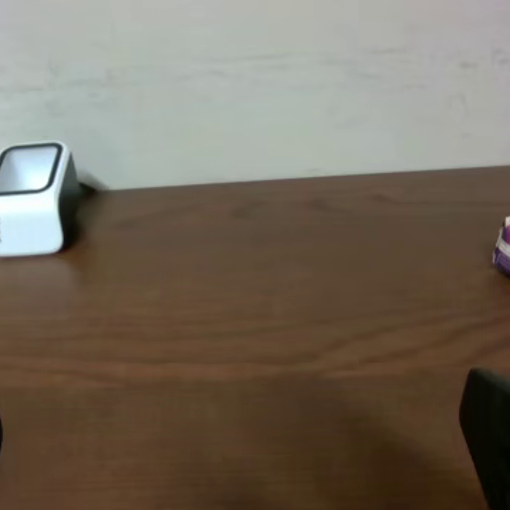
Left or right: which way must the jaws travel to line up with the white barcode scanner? left
